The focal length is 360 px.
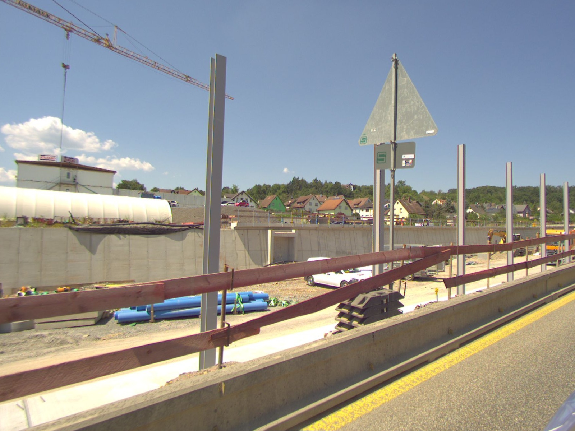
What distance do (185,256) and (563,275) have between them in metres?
25.2

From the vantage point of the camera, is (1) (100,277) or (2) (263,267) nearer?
(1) (100,277)

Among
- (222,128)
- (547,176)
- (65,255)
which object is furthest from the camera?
(65,255)

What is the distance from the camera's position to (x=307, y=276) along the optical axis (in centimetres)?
2397

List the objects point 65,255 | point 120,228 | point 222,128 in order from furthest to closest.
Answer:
point 120,228
point 65,255
point 222,128

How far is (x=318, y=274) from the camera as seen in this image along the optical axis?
75.9 ft

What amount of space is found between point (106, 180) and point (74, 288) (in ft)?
173

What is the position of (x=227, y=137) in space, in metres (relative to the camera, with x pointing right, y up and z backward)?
(-1.10, 1.38, -6.58)

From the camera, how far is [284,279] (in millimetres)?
32071

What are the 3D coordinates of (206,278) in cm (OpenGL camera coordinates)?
(-647, -482, -2885)

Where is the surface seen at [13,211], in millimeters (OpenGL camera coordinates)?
(-34853, 537, -46813)

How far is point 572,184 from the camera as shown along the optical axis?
2230 centimetres

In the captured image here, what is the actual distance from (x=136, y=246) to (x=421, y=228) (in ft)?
128

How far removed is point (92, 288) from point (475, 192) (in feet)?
74.7

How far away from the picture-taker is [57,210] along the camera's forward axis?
49758mm

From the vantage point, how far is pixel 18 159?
62567mm

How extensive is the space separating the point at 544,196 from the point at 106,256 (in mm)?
27334

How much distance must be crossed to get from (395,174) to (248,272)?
2768cm

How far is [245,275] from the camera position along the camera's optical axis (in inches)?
1218

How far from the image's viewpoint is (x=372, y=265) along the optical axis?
2385cm

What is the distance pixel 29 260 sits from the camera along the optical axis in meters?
22.1

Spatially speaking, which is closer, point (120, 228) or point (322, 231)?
point (120, 228)

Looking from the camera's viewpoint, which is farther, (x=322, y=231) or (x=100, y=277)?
(x=322, y=231)
